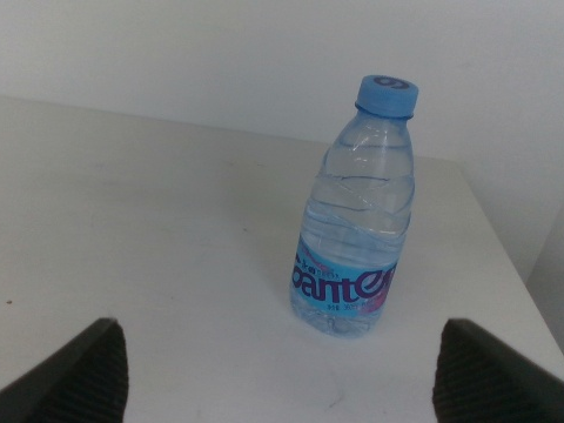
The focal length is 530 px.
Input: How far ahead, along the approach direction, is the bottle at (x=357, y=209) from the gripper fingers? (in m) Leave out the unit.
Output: 0.183
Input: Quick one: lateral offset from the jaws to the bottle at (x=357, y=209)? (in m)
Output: right: 0.051
